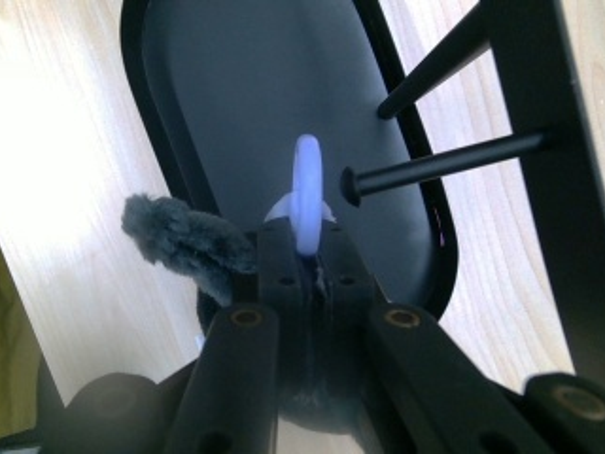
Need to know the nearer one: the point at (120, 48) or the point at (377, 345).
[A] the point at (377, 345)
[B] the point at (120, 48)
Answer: [A]
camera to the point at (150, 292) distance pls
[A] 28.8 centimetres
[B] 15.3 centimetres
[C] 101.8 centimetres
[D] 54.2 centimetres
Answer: [A]
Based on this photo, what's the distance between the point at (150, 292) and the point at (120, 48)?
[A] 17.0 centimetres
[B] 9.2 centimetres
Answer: [A]
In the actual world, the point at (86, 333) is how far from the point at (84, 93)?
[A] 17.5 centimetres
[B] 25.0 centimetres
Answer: [A]
